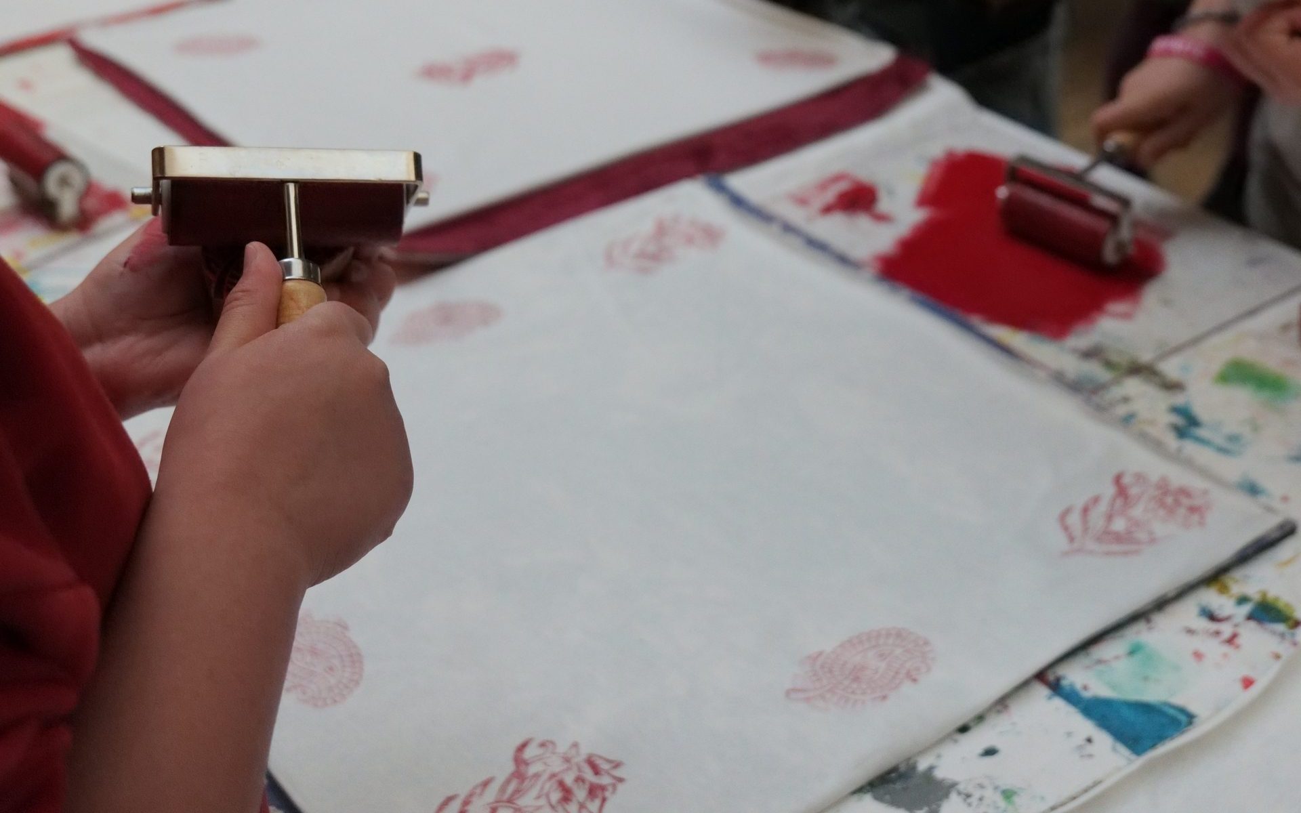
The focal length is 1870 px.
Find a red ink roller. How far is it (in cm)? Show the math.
Location: (1071, 209)
Opposite edges: (999, 188), (1133, 227)
Span in the image = √((1133 - 999)² + (227 - 188)²) = 140 px
True span ≈ 8.2 cm
Distance = focal length × true span / span in the image = 1870 × 8.2 / 140 = 109.5 cm
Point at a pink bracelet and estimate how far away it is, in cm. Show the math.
Location: (1194, 53)
Opposite edges: (1152, 40), (1247, 78)
Span in the image = √((1247 - 1152)² + (78 - 40)²) = 102 px
True span ≈ 6.4 cm
Distance = focal length × true span / span in the image = 1870 × 6.4 / 102 = 117.3 cm
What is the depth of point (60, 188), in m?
1.115
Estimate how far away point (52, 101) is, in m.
1.264
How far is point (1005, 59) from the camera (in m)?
1.394
